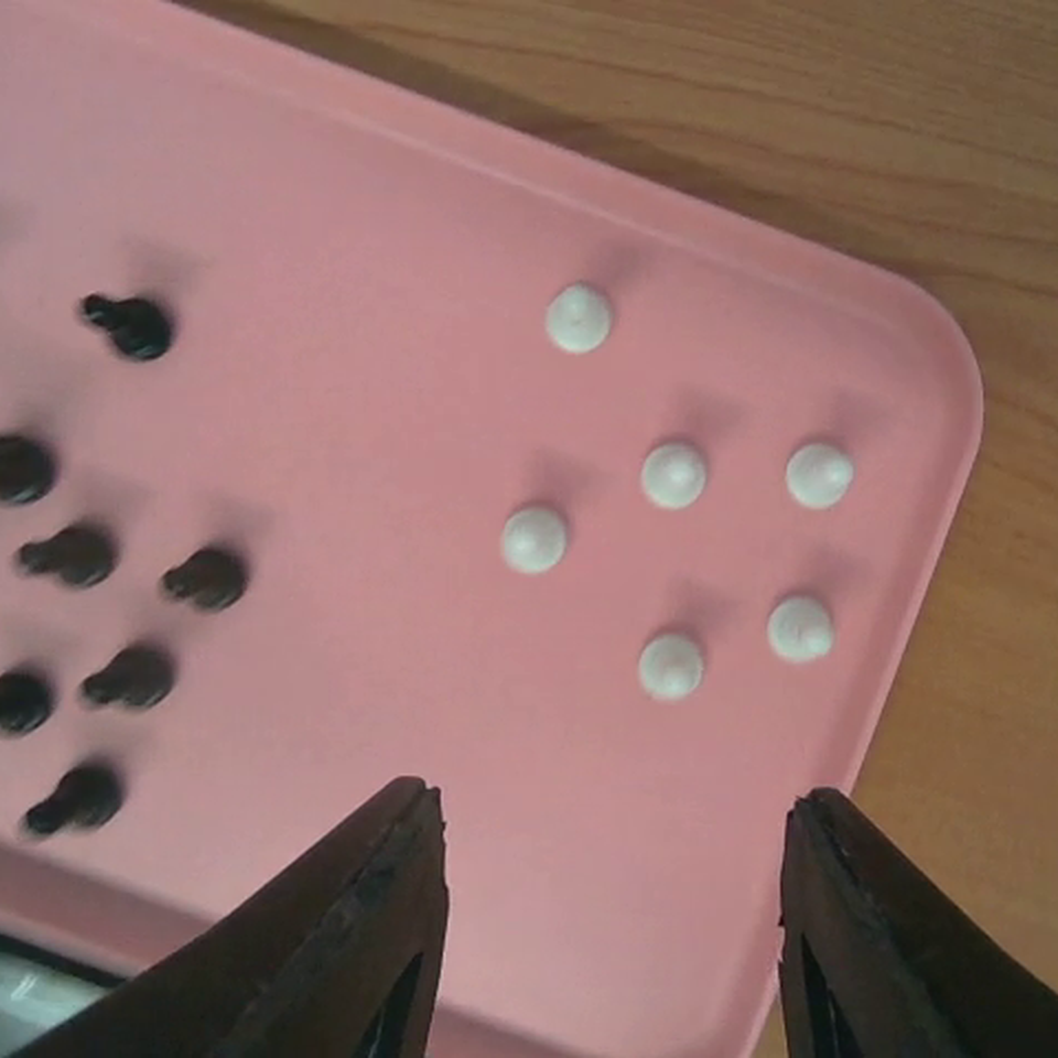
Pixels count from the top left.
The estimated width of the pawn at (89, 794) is 0.013 m.
